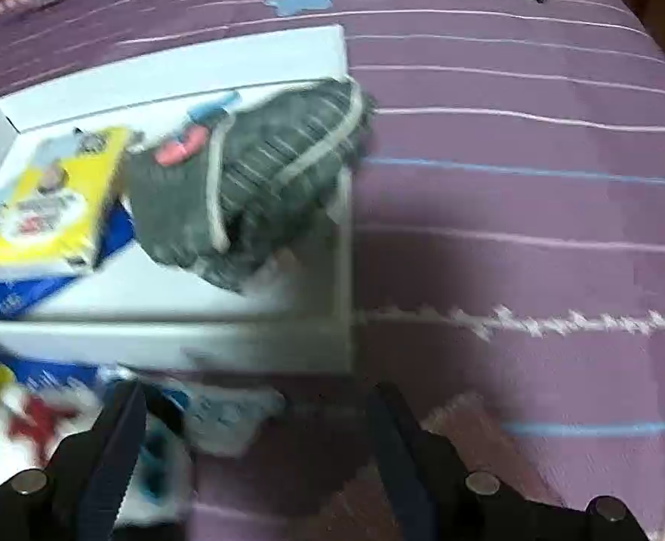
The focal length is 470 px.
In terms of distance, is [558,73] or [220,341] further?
[558,73]

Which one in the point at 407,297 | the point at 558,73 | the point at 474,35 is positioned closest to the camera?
the point at 407,297

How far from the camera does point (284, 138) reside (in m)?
0.161

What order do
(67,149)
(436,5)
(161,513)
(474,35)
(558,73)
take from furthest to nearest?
(436,5) > (474,35) > (558,73) > (67,149) > (161,513)

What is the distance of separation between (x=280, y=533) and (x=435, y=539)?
95 mm

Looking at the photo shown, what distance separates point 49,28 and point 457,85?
19.42 inches

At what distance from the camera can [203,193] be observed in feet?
0.531

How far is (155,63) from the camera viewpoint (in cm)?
26.5

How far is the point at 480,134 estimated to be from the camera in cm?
23.8

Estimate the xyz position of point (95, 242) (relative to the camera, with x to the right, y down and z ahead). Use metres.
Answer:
(-0.114, -0.014, 0.204)

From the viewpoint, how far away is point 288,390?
0.571 feet

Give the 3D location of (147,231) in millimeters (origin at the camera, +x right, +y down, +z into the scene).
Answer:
(-73, -16, 174)

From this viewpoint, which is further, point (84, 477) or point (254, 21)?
point (254, 21)

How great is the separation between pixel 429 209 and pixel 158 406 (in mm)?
147

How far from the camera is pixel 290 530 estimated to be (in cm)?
14.5

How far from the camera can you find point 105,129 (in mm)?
244

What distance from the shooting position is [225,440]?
0.165 m

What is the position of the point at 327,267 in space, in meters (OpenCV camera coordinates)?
(-0.002, -0.001, 0.199)

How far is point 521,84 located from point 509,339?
172 mm

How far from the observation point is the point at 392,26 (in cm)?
31.0

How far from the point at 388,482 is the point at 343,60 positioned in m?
0.233

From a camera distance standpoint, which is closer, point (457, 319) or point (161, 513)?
point (161, 513)

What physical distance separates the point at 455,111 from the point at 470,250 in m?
0.097
